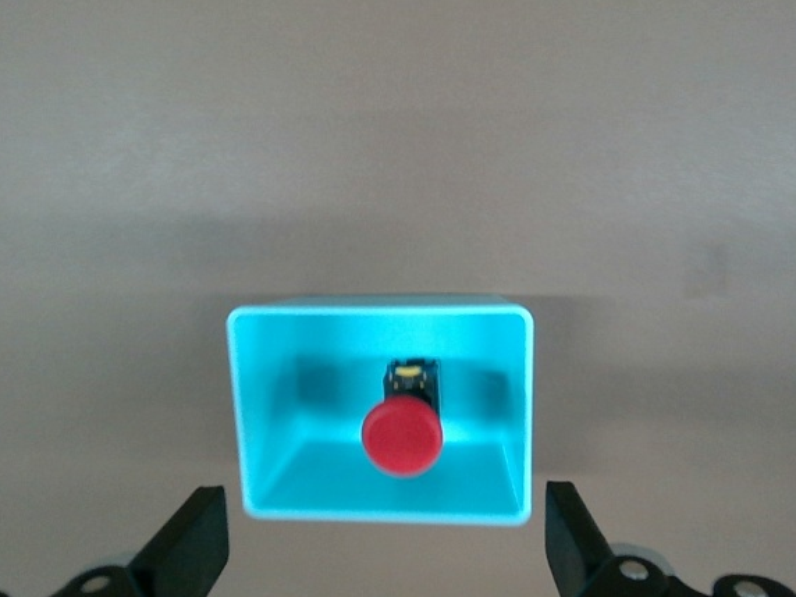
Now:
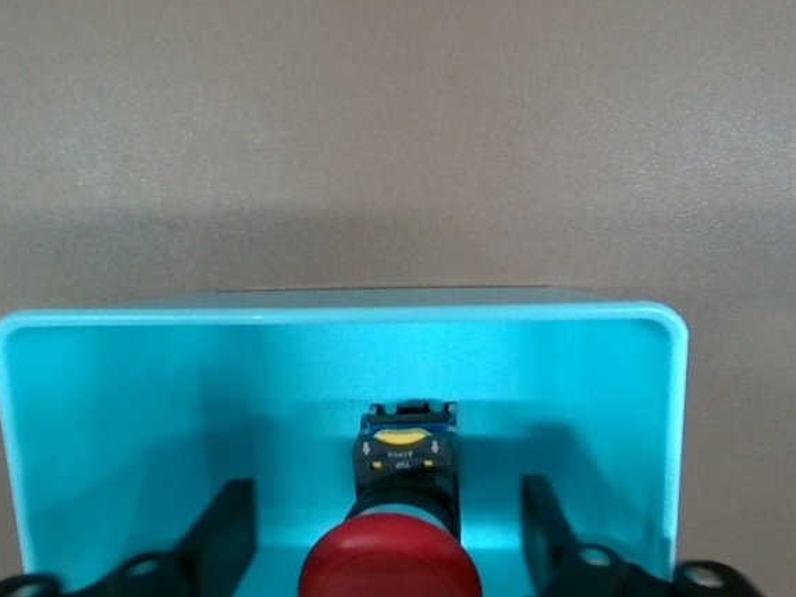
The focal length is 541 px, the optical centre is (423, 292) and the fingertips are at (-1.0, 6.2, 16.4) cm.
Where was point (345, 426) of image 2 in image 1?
[378, 372]
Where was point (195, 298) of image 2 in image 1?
[305, 298]
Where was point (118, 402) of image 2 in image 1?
[266, 354]
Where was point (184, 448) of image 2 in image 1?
[289, 382]
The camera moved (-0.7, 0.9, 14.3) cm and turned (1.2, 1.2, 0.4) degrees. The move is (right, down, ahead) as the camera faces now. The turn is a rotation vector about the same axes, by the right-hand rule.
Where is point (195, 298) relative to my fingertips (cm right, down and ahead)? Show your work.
Match in image 1: (305, 298)
Lens distortion: small
Without the rotation = (305, 298) rotated by (-1.2, -1.2, -0.4) degrees = (293, 310)
Shift in x = 293 − 195 = 98 px
Pixels from centre = 293 − 423 = -130 px
Depth = (focal length × move right − pixels from centre × move ahead) / shift = (541 × (-0.7) − (-130) × 14.3) / 98 = (-378.7 − (-1859)) / 98 = 1480.3 / 98 = 15.1 cm
Right of the camera = (x − centre x) × depth / focal length = (195 − 423) × 15.1 / 541 = -6.4 cm
Down from the camera = (y − centre y) × depth / focal length = (298 − 292) × 15.1 / 541 = 0.2 cm
Offset = (right, down, depth) − fingertips = (-6.4, 0.2, 15.1) − (-1.0, 6.2, 16.4) = (-5.4, -6.0, -1.3) cm
Between the fingers? no
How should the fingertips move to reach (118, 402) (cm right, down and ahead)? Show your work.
Match in image 1: (266, 354)
Lens distortion: small
Without the rotation = (266, 354) rotated by (-1.2, -1.2, -0.4) degrees = (254, 367)
Shift in x = 254 − 118 = 136 px
Pixels from centre = 254 − 423 = -169 px
Depth = (focal length × move right − pixels from centre × move ahead) / shift = (541 × (-0.7) − (-169) × 14.3) / 136 = (-378.7 − (-2416.7)) / 136 = 2038 / 136 = 15.0 cm
Right of the camera = (x − centre x) × depth / focal length = (118 − 423) × 15.0 / 541 = -8.5 cm
Down from the camera = (y − centre y) × depth / focal length = (402 − 292) × 15.0 / 541 = 3.0 cm
Offset = (right, down, depth) − fingertips = (-8.5, 3.0, 15.0) − (-1.0, 6.2, 16.4) = (-7.5, -3.2, -1.4) cm
Between the fingers? no
